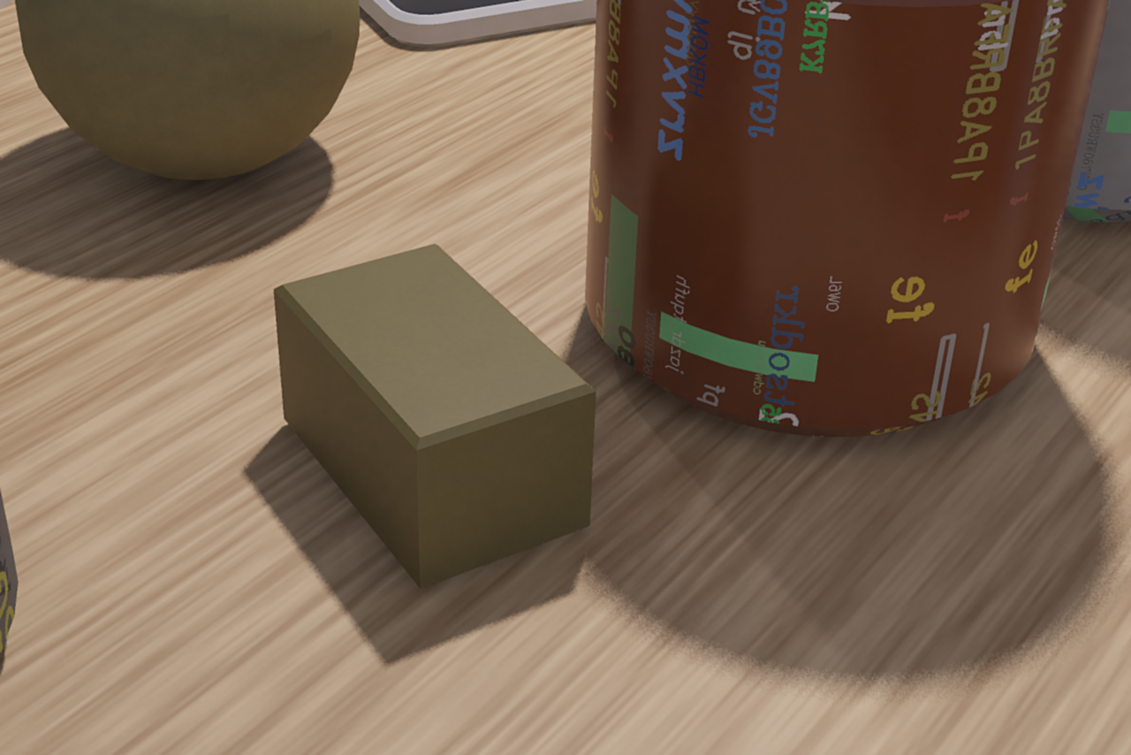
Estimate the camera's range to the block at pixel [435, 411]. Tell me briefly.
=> It's roughly 9.3 in from the lens.
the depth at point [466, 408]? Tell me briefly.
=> 9.3 in, roughly.
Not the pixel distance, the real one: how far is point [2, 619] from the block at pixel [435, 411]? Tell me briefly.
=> It's about 2.5 in.
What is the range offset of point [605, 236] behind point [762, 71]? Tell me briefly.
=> Approximately 1.6 in.
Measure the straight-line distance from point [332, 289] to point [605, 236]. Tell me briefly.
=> Best guess: 1.9 in.
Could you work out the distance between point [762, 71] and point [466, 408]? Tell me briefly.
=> Around 2.5 in, point to point.
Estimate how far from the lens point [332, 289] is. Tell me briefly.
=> Point [332, 289] sits about 10.3 in away.
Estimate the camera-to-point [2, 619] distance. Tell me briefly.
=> 8.8 in, roughly.
